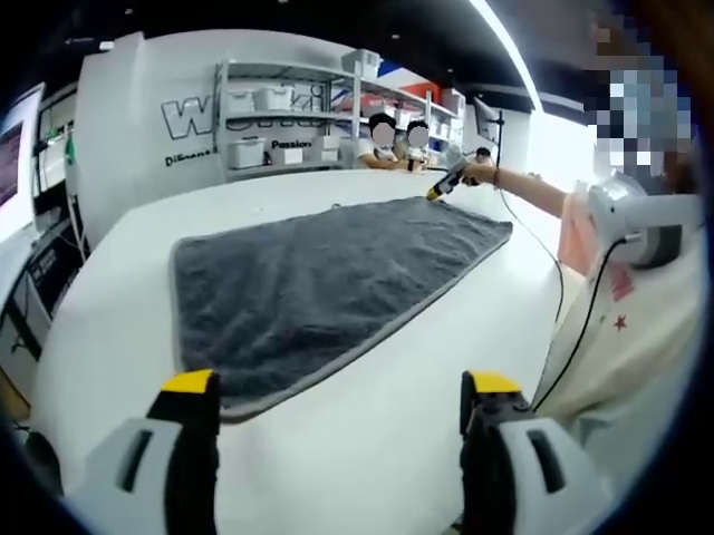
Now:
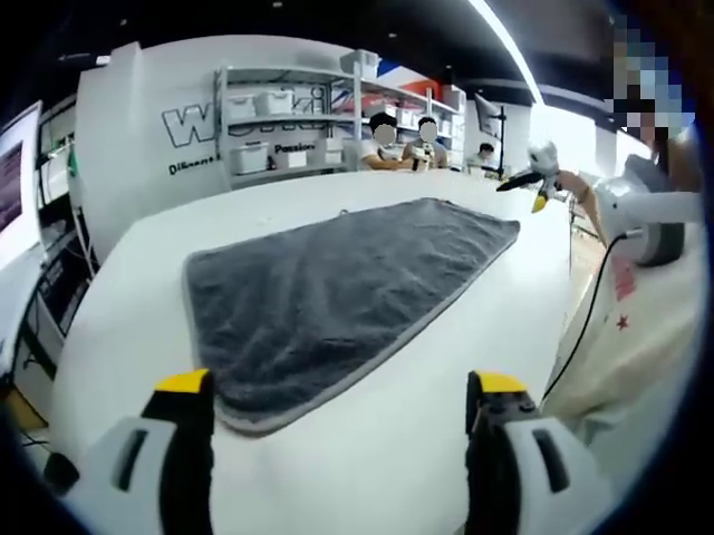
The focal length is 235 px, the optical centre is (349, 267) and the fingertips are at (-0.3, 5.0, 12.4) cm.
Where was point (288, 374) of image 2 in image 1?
[266, 359]
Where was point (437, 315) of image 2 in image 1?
[425, 308]
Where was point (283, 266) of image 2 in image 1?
[270, 255]
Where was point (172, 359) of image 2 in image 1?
[154, 343]
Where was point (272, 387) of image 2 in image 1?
[250, 372]
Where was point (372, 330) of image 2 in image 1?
[357, 319]
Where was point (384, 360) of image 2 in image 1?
[367, 350]
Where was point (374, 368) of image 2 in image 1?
[357, 357]
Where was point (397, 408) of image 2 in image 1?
[380, 400]
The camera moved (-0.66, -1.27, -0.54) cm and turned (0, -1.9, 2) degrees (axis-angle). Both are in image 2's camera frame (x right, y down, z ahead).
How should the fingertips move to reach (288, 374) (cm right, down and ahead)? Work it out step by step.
Match in image 1: (266, 359)
Lens distortion: too large to triangulate
Estimated depth: about 17.1 cm
Right of the camera: about -5.0 cm
Down from the camera: about 8.6 cm
Offset = (right, down, depth) - fingertips = (-5.0, 8.6, 17.1) - (-0.3, 5.0, 12.4) = (-4.7, 3.6, 4.7) cm
Would closing now pinch that exact spot? no
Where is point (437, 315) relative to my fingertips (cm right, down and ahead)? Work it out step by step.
Match in image 1: (425, 308)
Lens distortion: small
Corrected for the turn = (425, 308) rotated by (0, 1.9, -2) degrees = (435, 306)
Parallax in y = 306 - 315 = -9 px, too small to triangulate
Estimated depth: about 24.5 cm
Right of the camera: about 9.8 cm
Down from the camera: about 5.4 cm
Offset = (right, down, depth) - fingertips = (9.8, 5.4, 24.5) - (-0.3, 5.0, 12.4) = (10.1, 0.4, 12.1) cm
Would closing now pinch that exact spot? no
